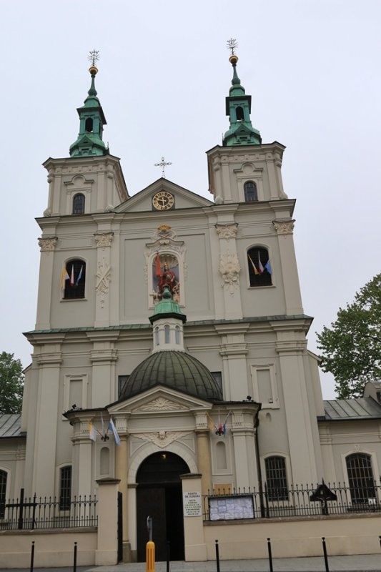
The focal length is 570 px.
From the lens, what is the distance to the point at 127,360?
27.2 m

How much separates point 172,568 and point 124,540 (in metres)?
4.19

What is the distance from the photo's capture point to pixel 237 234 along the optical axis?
29.6m

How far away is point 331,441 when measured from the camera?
2689cm

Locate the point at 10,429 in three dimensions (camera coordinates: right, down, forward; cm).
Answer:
(-914, 727, 2902)

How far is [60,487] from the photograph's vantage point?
24.6m

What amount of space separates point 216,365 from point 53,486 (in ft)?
29.3

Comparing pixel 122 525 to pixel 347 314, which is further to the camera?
pixel 347 314

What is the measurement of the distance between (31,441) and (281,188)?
17963 millimetres

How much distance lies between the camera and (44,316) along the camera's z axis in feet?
92.7

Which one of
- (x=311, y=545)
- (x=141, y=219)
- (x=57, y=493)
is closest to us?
(x=311, y=545)

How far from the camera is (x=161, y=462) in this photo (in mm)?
21141

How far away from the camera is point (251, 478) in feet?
72.5

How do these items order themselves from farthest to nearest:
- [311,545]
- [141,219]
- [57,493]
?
[141,219], [57,493], [311,545]

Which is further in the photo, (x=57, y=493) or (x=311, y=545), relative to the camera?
(x=57, y=493)

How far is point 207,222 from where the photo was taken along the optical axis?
30.0 meters

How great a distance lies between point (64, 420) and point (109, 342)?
4.10 metres

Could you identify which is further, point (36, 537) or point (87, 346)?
point (87, 346)

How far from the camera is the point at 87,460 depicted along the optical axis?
76.1 ft

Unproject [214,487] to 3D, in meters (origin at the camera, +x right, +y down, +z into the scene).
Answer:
(0.93, 7.69, 21.80)

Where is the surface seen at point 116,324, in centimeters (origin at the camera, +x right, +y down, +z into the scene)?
(-359, 186, 2786)

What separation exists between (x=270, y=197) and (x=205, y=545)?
62.0 feet

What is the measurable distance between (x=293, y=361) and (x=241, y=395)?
2.92 metres
